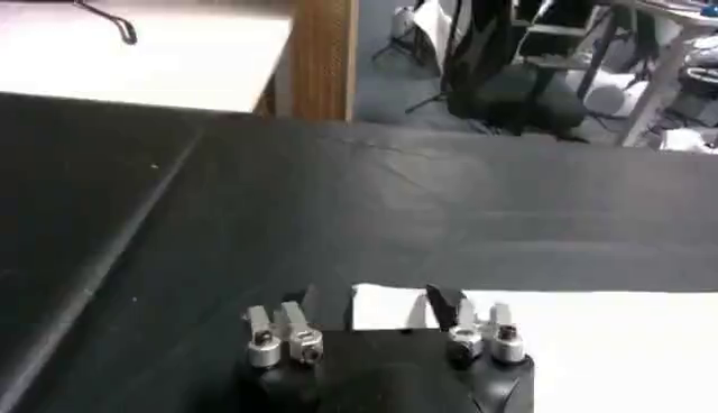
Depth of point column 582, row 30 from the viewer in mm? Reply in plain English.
Somewhere near 3151 mm.
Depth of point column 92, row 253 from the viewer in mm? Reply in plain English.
Somewhere near 239 mm.
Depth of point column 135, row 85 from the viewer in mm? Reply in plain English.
Somewhere near 457 mm.
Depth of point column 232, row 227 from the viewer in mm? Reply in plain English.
Somewhere near 271 mm.
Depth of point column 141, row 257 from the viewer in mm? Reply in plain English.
Somewhere near 241 mm.
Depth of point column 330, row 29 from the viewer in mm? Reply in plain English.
Somewhere near 809 mm.
